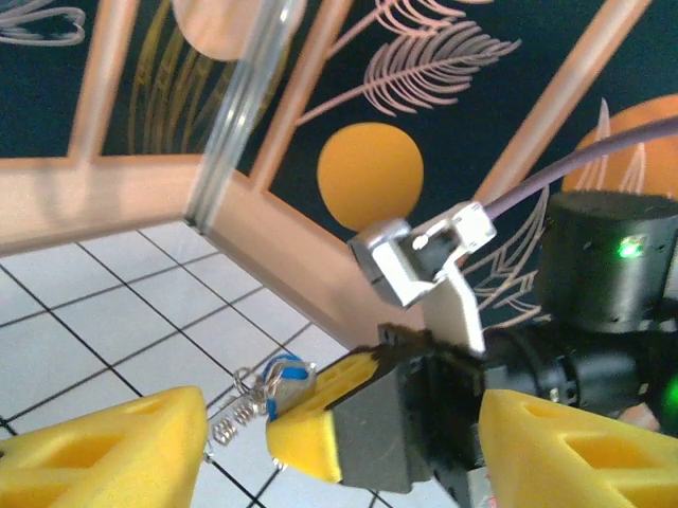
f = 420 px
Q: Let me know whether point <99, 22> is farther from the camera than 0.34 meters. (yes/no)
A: Yes.
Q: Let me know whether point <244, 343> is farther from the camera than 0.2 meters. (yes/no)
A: Yes.
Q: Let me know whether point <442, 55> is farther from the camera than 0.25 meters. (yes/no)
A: Yes.
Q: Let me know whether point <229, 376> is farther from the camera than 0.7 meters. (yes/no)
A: No.
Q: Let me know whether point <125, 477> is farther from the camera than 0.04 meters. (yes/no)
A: Yes.
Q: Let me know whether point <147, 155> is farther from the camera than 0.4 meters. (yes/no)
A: Yes.
